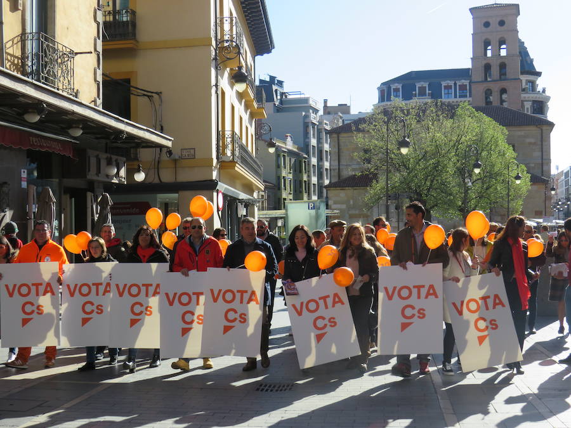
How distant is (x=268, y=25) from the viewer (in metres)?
34.0

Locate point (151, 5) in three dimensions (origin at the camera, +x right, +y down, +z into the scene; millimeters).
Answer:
(-4234, -6617, 22203)

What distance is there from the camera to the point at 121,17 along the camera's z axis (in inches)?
885

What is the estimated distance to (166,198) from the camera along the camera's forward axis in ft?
77.4

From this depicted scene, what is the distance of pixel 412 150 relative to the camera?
52.6 m

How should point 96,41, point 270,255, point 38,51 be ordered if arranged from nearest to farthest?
point 270,255
point 38,51
point 96,41

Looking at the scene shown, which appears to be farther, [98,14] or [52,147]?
[98,14]

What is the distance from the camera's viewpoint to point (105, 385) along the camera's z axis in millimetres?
7703

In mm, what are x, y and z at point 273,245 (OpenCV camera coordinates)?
(-198, 524, 11812)

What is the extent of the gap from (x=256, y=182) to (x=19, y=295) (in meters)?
22.8

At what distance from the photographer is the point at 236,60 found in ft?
77.3

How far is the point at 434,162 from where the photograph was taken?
170 feet

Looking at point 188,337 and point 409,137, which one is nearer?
point 188,337

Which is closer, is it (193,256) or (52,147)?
(193,256)

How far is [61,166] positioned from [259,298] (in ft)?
30.2

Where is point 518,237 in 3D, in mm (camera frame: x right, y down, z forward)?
(2757, 278, 8305)

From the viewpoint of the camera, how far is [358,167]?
75500mm

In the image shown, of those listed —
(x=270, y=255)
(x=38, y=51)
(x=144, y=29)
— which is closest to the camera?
(x=270, y=255)

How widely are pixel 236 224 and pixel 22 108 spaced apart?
65.2 ft

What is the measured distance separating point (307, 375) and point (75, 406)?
2782 mm

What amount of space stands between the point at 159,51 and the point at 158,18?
1.04 metres

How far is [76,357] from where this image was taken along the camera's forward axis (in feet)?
31.3

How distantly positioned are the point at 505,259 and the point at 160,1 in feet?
56.1
